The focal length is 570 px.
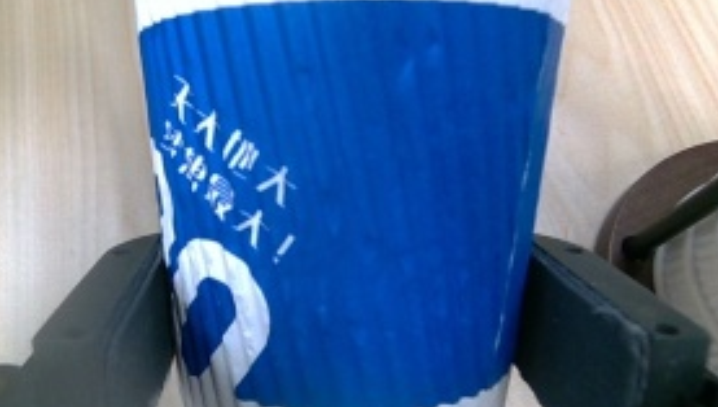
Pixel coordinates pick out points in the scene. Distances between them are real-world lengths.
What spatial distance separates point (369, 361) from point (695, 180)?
0.173 m

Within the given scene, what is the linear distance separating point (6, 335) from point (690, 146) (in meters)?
0.249

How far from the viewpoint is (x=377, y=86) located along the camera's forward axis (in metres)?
0.059

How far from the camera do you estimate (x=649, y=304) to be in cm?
7.6

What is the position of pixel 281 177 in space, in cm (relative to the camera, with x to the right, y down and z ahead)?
(-0.9, -0.3, 6.1)

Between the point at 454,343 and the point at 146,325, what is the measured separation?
0.134ft

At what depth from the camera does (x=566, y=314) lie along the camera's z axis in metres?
0.081

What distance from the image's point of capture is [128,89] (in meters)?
0.216

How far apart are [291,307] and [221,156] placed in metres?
0.019

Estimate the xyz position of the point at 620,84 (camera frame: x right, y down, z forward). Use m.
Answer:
(0.097, -0.044, 0.227)

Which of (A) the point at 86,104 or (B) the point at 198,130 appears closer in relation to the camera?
(B) the point at 198,130

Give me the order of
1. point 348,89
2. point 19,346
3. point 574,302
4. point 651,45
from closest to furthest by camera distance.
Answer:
point 348,89 → point 574,302 → point 19,346 → point 651,45

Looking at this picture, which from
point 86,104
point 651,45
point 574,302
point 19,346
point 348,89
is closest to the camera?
point 348,89

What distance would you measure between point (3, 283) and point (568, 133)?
21.0 centimetres

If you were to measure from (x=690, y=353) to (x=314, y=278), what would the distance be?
4.4 cm

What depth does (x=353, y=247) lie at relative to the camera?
6.4cm

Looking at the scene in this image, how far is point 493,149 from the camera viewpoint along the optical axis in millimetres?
66

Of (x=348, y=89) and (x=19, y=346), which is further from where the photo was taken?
(x=19, y=346)

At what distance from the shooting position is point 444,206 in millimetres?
65

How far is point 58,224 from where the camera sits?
0.192 metres

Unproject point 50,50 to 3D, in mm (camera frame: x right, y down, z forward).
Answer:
(-127, -64, 222)

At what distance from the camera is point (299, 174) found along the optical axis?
0.061 metres
